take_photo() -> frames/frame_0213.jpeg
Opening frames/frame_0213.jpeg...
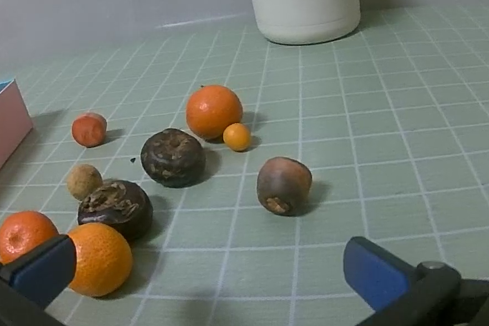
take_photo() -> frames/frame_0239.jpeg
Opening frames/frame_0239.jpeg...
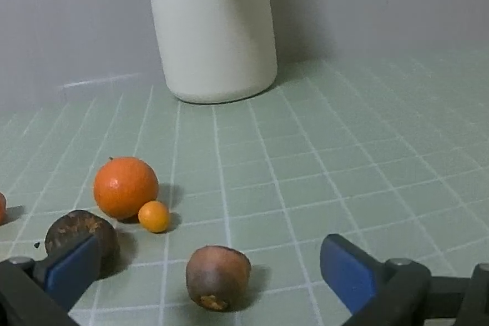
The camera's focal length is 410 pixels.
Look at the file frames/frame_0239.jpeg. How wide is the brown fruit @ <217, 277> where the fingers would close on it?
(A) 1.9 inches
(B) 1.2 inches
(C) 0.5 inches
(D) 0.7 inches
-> (B)
